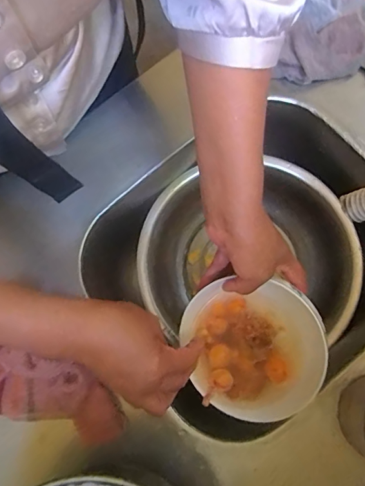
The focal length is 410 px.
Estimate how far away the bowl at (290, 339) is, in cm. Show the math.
Edge pixels: (180, 345), (327, 345)
True size ≈ 16.3 cm
Size in pixels = 327 − 180 = 147 px
Depth = focal length × true size / size in pixels = 410 × 16.3 / 147 = 45.5 cm
